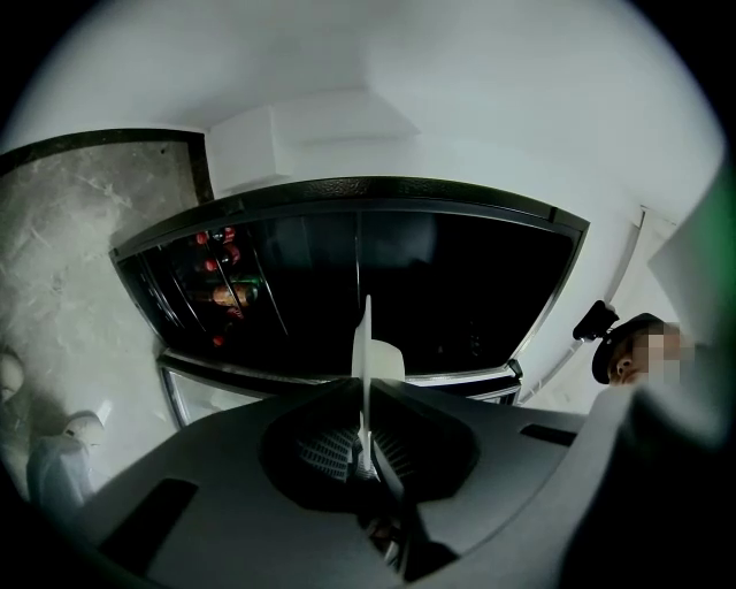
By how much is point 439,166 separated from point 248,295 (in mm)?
694

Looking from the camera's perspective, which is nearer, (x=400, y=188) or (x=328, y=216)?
(x=400, y=188)

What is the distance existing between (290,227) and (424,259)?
1.339ft

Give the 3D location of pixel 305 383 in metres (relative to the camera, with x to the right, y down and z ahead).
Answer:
(-0.136, 0.188, 0.333)

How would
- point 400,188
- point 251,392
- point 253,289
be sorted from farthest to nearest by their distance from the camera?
point 253,289, point 251,392, point 400,188

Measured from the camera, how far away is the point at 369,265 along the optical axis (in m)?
0.525

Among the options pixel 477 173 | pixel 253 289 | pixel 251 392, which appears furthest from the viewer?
pixel 477 173

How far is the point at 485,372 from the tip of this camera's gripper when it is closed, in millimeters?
354

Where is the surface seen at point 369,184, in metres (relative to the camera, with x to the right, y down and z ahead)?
(0.000, -0.103, 0.146)

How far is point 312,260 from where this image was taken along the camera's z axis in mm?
507

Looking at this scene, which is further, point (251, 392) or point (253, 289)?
point (253, 289)

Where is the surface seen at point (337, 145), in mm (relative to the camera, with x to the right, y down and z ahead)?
(-99, -465, 437)

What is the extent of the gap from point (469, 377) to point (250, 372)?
1.613 ft

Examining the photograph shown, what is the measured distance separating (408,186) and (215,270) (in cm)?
47.1

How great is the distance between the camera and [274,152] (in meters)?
0.410

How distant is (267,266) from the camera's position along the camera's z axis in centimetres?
50.3

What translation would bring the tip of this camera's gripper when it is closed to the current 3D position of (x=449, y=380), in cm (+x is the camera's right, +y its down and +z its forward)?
(16.0, 12.7, 21.6)

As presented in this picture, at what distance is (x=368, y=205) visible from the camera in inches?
6.18

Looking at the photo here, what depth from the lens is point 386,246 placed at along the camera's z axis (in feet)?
1.619

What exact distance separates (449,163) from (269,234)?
24.35 inches

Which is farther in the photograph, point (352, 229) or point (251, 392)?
point (352, 229)

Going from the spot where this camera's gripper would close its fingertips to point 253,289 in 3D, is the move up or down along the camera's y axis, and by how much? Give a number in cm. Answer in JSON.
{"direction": "up", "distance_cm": 6.8}

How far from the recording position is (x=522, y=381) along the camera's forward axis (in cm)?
29.5

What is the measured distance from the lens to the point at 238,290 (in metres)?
0.365

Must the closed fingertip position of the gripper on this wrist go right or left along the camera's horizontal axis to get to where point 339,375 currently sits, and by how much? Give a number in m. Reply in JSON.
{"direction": "left", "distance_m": 0.069}

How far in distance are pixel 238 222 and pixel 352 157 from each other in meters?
0.471

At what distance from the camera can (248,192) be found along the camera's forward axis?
5.82 inches
